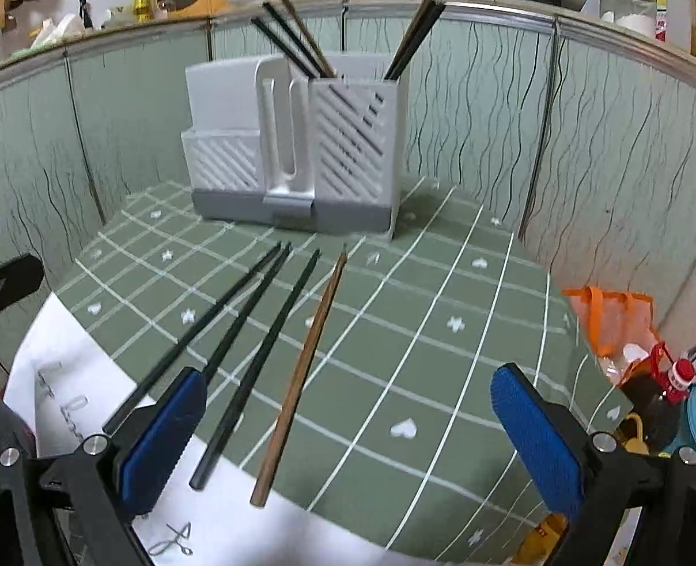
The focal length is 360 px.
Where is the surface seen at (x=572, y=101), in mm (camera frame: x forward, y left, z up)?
(491, -414, 329)

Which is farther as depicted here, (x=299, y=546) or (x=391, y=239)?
(x=391, y=239)

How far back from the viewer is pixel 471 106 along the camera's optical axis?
2.020 ft

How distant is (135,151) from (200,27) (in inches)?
16.09

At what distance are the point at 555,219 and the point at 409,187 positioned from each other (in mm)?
381

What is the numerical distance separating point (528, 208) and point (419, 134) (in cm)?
28.2

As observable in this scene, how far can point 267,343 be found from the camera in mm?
256

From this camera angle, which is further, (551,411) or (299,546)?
(299,546)

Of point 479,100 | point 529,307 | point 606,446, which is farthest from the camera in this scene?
point 479,100

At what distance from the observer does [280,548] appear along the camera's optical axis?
0.477 feet

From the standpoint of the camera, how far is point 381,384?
0.232 m

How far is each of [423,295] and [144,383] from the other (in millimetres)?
236

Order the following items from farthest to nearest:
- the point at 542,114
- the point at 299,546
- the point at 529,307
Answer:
1. the point at 542,114
2. the point at 529,307
3. the point at 299,546

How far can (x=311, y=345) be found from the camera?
25.4 cm

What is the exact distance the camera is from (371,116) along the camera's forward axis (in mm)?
286

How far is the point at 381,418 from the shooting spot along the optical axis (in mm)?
212

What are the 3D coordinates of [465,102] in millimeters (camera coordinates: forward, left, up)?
(618, -236, 359)

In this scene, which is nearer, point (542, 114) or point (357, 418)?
point (357, 418)

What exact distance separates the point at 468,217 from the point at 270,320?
0.275 m

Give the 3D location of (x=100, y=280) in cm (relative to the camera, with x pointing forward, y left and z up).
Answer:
(31.2, 26.4, 0.1)

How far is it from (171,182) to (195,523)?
48.8 cm

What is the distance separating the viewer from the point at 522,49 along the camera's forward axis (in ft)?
1.622

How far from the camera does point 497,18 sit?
481 mm
